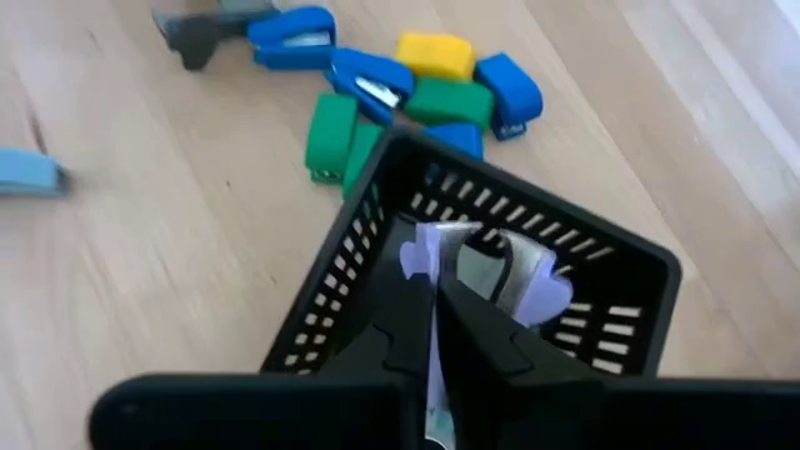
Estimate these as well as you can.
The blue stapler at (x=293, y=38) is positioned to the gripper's left.
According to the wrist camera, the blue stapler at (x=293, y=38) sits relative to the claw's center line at 7.1 cm up.
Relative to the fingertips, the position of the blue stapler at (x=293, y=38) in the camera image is higher.
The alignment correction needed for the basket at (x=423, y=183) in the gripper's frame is 0.1 cm to the left and 1.5 cm up.
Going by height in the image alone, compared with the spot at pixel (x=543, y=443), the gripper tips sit higher.
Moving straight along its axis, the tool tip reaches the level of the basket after 5.8 cm.
